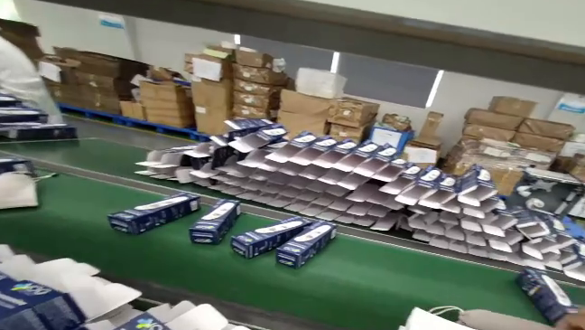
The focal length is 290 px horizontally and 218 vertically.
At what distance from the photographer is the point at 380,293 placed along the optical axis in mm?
418

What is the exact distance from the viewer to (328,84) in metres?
3.500

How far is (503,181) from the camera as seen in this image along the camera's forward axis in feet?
10.804

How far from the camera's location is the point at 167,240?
62.2 centimetres

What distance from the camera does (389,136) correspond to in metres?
3.062

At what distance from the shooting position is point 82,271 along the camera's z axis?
39.6 cm

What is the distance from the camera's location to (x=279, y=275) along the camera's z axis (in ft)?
1.628

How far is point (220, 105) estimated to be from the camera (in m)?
3.943

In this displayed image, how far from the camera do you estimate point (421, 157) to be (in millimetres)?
3365
